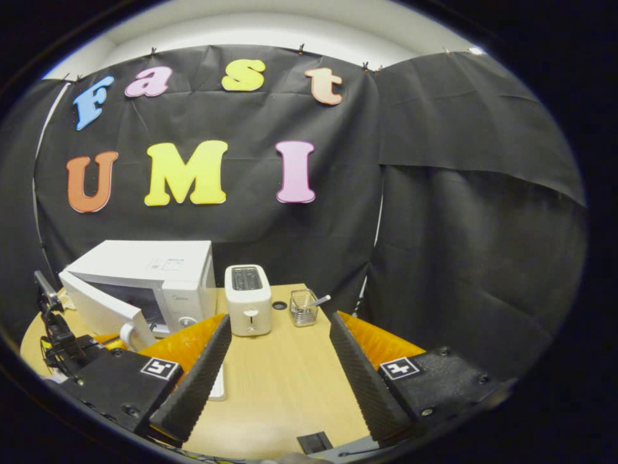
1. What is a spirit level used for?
Checking whether a surface is level
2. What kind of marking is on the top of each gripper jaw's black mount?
A black-and-white square marker
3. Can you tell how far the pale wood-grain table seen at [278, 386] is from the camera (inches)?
13.6 in.
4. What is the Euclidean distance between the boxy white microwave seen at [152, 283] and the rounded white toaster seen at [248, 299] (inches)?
9.6 in.
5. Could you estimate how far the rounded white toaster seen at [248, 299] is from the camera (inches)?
19.0 in.
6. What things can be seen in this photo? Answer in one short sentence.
A microwave, a toaster, a small wire basket and a gripper's two jaws are in view, with colourful letters on a black curtain behind.
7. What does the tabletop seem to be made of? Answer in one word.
Wood
